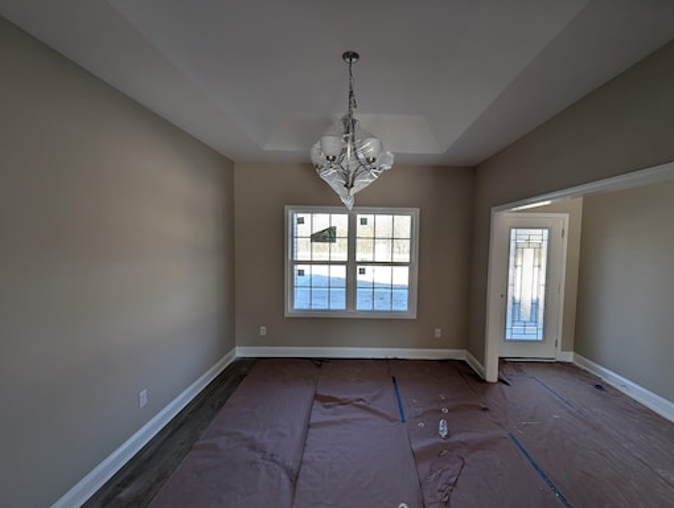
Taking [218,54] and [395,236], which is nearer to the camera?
[218,54]

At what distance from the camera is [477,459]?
2.11 meters

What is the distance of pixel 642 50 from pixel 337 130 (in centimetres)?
193

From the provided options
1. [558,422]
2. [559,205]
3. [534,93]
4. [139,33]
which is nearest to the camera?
[139,33]

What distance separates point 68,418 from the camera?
1.86 meters

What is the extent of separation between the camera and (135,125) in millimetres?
2351

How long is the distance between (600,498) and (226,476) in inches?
94.3

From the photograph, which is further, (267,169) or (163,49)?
(267,169)

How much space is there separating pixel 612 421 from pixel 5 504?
4130mm

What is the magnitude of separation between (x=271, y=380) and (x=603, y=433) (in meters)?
3.17

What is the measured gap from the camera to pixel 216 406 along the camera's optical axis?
9.78 ft

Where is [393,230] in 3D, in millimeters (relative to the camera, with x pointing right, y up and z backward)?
(776, 305, -4003)

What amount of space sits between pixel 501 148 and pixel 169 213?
326cm

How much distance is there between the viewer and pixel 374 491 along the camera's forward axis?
189cm

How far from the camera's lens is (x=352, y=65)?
6.91 ft

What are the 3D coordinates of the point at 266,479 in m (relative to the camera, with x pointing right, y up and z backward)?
(-0.45, -1.49, -2.03)

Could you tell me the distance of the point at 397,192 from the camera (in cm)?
392

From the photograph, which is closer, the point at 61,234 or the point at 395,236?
the point at 61,234

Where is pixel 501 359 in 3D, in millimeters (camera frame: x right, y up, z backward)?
(2275, -1438, -3947)

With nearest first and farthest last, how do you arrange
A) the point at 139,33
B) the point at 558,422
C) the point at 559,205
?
1. the point at 139,33
2. the point at 558,422
3. the point at 559,205

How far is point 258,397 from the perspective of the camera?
3.09 m

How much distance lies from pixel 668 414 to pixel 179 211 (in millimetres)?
4836

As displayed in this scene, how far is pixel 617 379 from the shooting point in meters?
3.08
